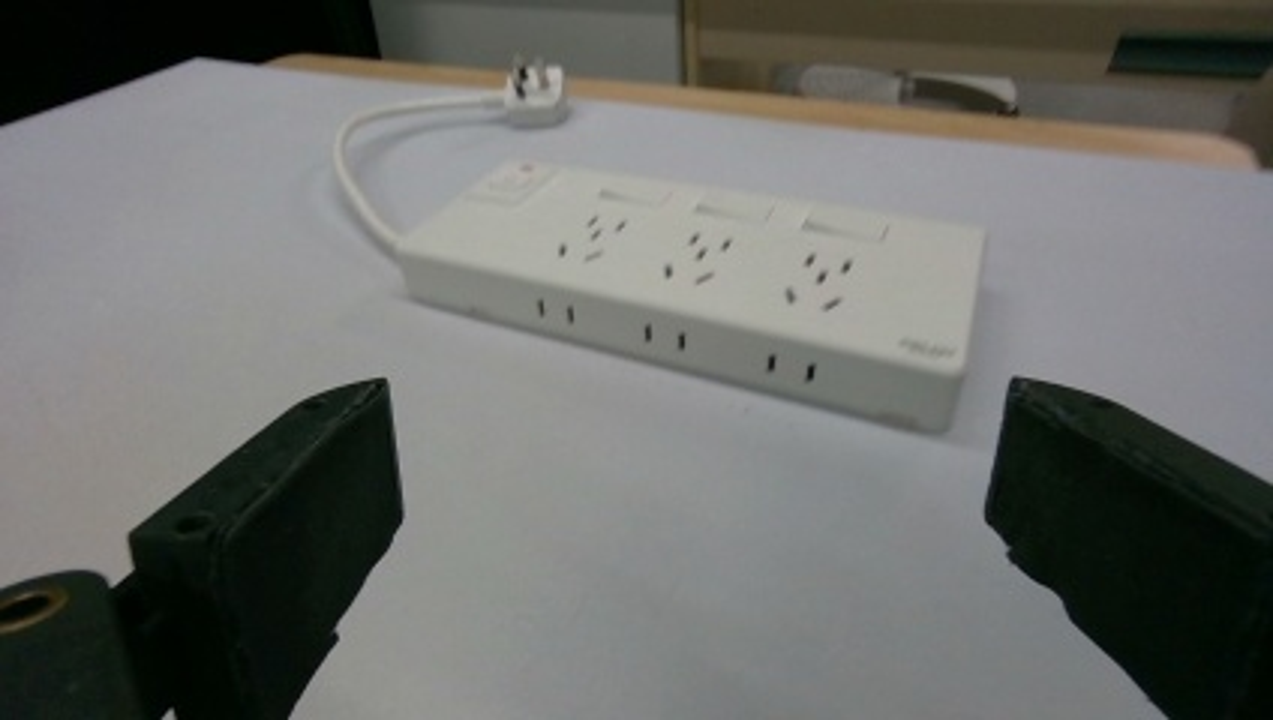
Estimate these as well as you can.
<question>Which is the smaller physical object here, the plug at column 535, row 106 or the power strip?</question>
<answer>plug</answer>
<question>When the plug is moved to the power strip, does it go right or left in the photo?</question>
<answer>right</answer>
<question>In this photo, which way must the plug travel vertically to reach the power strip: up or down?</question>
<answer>down</answer>
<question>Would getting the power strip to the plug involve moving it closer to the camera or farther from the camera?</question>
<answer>farther</answer>
